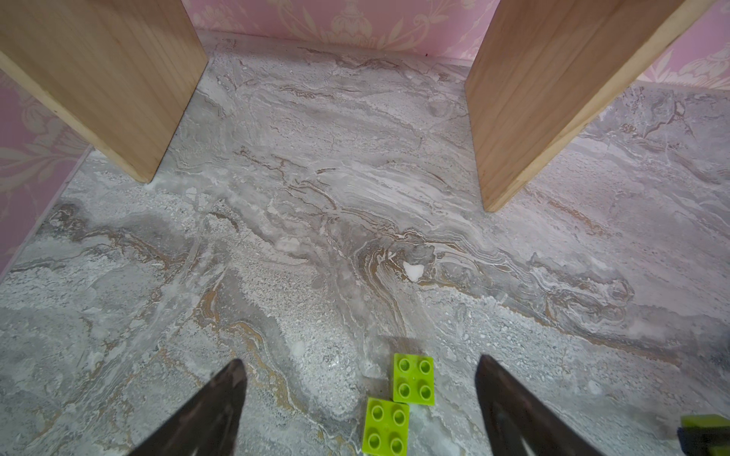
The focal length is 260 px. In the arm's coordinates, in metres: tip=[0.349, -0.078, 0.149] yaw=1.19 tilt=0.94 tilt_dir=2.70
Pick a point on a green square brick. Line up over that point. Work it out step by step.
Green square brick: at (386, 418)
Where the gripper would land: (350, 365)
Gap right in the picture ≈ 0.026 m
Gap up in the picture ≈ -0.034 m
Picture right, in the arm's axes = (cos(yaw), sin(yaw)) = (cos(1.19), sin(1.19)) = (0.372, 0.928)
Picture up, in the arm's axes = (-sin(yaw), cos(yaw)) = (-0.928, 0.372)
Move = gap right × picture right + gap up × picture up = 0.026 × (0.372, 0.928) + (-0.034) × (-0.928, 0.372) = (0.041, 0.011) m
Goal = tip + move = (0.349, -0.078) + (0.041, 0.011) = (0.390, -0.067) m
Distance to move = √(0.041² + 0.011²) = 0.042 m
Lined up already (within 0.02 m)? 0.042 ≥ 0.02, so no
